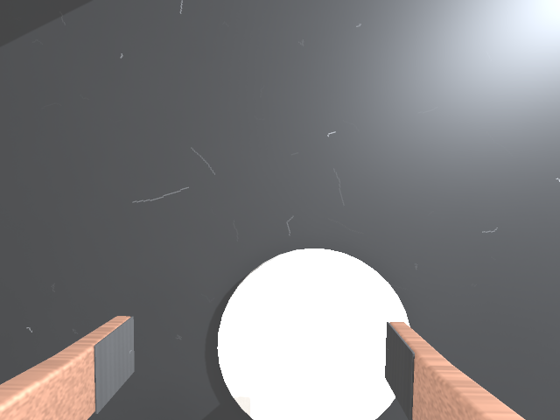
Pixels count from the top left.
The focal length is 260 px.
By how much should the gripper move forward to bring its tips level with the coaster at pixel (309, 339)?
3.2 cm
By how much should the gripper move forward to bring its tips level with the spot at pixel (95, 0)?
3.7 cm
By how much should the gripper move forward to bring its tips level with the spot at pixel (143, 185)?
3.6 cm
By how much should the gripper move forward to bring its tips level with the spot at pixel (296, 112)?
3.8 cm
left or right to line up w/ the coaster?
right
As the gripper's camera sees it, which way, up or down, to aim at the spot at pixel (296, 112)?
up
